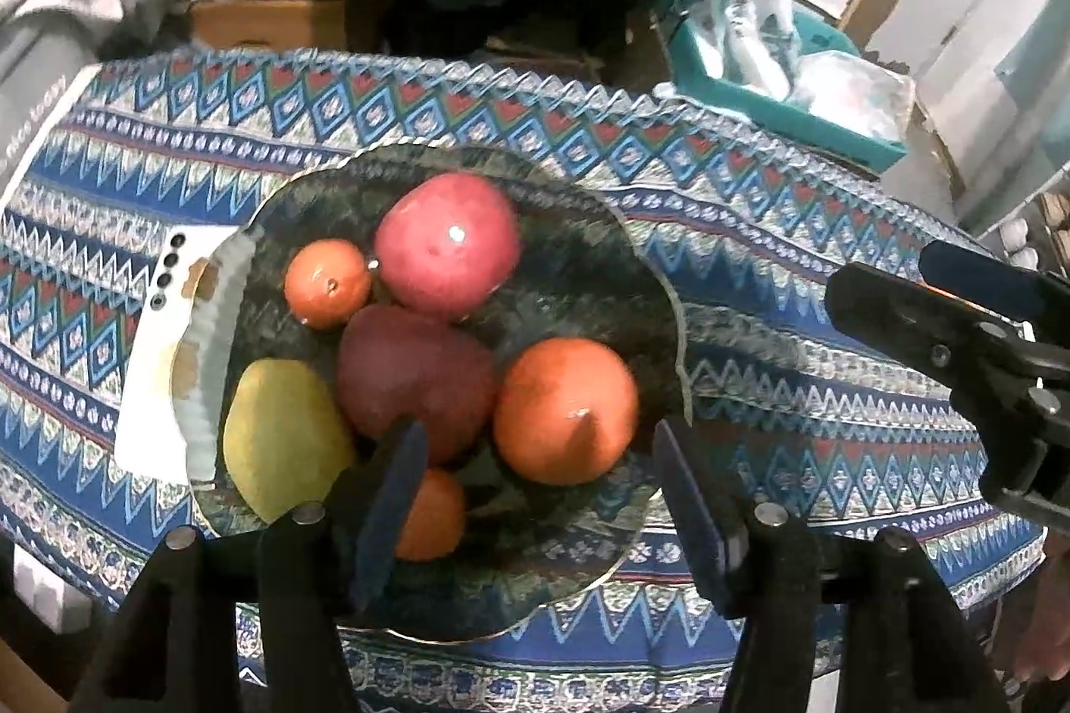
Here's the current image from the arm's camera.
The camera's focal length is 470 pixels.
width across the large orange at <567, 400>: 5.9 cm
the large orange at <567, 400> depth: 18.0 cm
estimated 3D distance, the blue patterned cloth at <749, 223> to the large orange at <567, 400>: 20.7 cm
